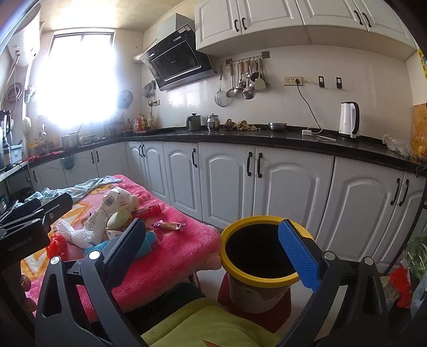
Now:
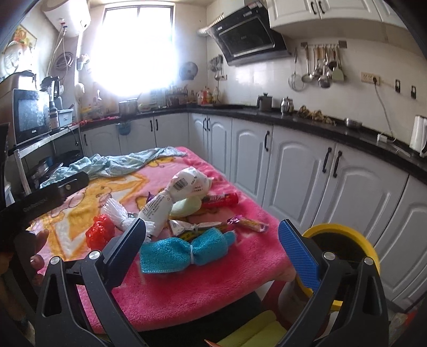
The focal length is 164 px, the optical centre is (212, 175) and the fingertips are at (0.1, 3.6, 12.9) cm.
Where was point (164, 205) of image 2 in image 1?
[100, 218]
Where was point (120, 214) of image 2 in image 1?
[69, 230]
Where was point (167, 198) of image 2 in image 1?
[101, 213]
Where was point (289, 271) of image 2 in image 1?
[211, 258]
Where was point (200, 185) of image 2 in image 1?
[125, 200]
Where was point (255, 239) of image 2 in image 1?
[174, 236]
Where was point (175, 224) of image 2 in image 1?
[110, 232]
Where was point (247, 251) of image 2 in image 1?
[167, 245]
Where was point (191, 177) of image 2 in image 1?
[116, 193]
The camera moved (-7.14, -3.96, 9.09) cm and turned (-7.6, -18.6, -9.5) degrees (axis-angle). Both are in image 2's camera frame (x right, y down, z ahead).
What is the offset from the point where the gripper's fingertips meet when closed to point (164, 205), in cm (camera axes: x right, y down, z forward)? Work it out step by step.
Same point in image 1: (100, 218)
Lens distortion: too large to triangulate
Depth ≈ 31.3 cm
Right of the camera ≈ -9.4 cm
Down from the camera ≈ 5.9 cm
From the fingertips = (right, down, depth) - fingertips = (-9.4, 5.9, 31.3) - (0.1, 3.6, 12.9) = (-9.5, 2.3, 18.4) cm
Would closing now pinch that exact spot? no
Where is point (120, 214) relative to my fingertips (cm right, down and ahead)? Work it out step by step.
Same point in image 1: (69, 230)
Lens distortion: too large to triangulate
Depth ≈ 28.9 cm
Right of the camera ≈ -18.6 cm
Down from the camera ≈ 7.8 cm
From the fingertips = (right, down, depth) - fingertips = (-18.6, 7.8, 28.9) - (0.1, 3.6, 12.9) = (-18.7, 4.2, 16.0) cm
Would closing now pinch that exact spot? no
